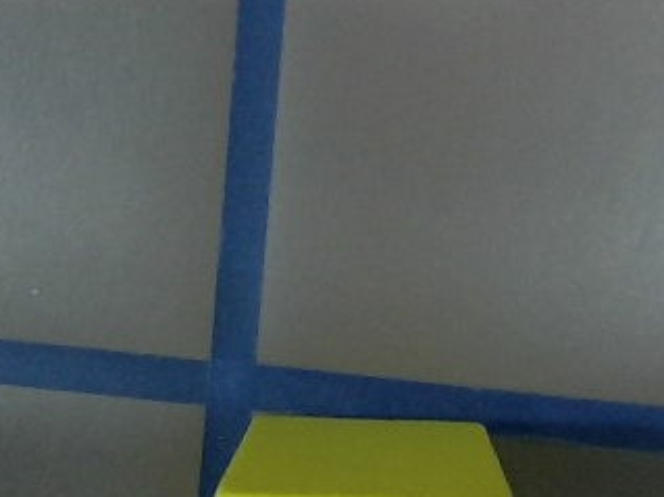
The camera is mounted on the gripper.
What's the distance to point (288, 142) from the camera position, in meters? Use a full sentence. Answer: The camera sees point (288, 142) at a depth of 0.204 meters.
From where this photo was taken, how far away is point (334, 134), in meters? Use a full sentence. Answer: Point (334, 134) lies at roughly 0.204 meters from the camera.
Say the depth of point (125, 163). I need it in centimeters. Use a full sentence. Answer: Seen from the camera, point (125, 163) lies at a depth of 20.7 centimeters.
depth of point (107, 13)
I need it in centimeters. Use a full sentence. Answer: Point (107, 13) is at a depth of 20.5 centimeters.
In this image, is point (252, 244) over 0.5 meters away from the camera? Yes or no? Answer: No
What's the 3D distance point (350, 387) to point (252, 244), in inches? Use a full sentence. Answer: The actual distance between point (350, 387) and point (252, 244) is close to 1.5 inches.
